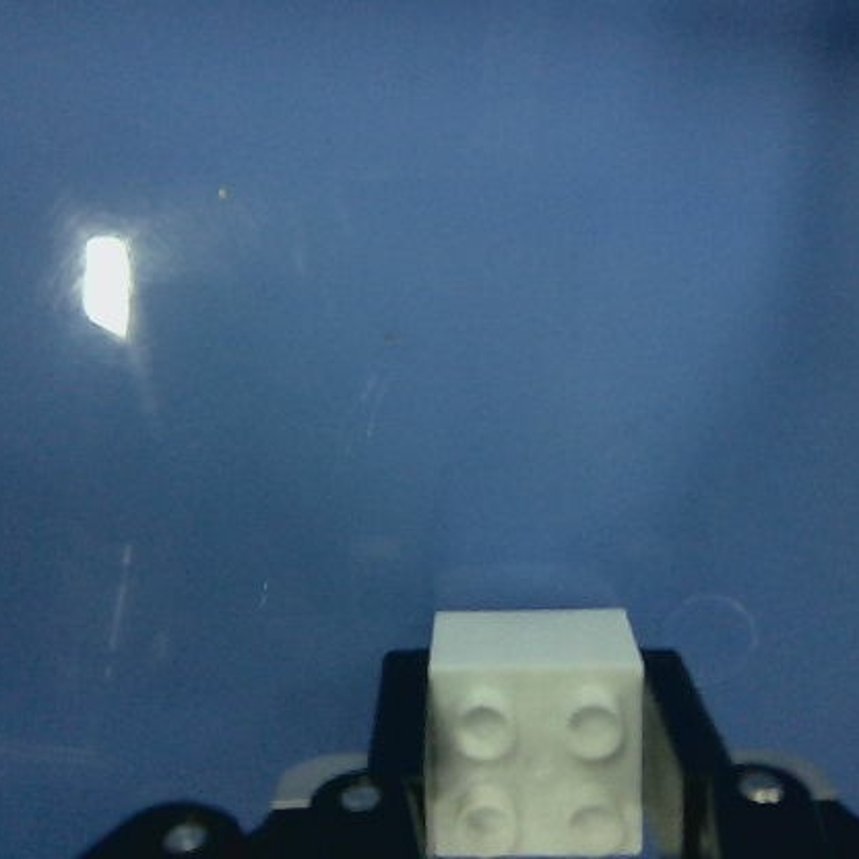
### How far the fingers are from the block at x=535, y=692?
2.3 cm.

